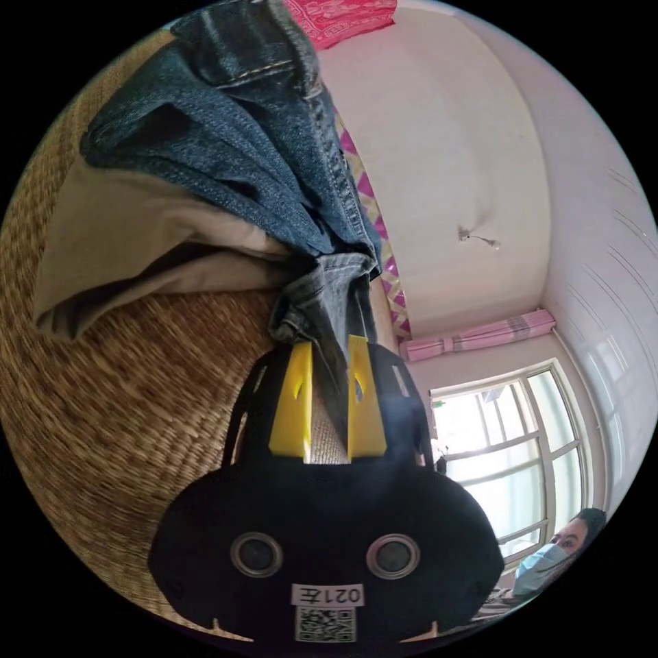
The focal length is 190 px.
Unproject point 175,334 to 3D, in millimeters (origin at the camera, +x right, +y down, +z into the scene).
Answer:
(-159, -1, 159)

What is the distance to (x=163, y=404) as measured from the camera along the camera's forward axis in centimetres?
13.2

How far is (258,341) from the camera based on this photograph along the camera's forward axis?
9.95 inches

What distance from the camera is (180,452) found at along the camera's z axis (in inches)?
5.14

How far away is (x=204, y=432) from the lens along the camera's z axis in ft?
0.515

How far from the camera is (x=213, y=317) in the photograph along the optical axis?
206 millimetres

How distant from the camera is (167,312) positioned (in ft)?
0.509

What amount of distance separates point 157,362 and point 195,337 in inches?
2.03

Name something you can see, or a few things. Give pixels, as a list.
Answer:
- beige garment (136, 240)
- grey jeans (330, 295)

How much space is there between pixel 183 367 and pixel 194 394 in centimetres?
3.0

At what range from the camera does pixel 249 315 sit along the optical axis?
0.818 feet

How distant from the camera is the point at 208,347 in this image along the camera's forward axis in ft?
0.634

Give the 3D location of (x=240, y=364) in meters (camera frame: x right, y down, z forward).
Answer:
(-0.112, 0.035, 0.223)

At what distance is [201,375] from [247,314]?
10.5 cm
